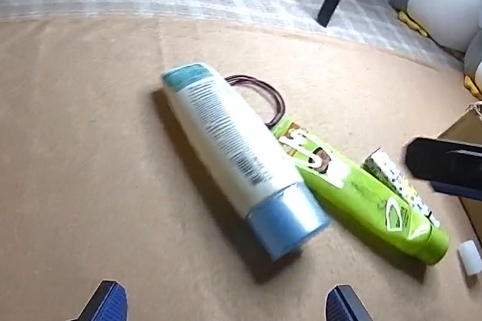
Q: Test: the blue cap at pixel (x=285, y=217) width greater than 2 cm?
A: yes
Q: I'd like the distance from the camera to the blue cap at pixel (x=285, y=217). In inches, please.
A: 7.8 in
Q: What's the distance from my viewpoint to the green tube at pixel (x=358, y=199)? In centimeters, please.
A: 24.0 cm
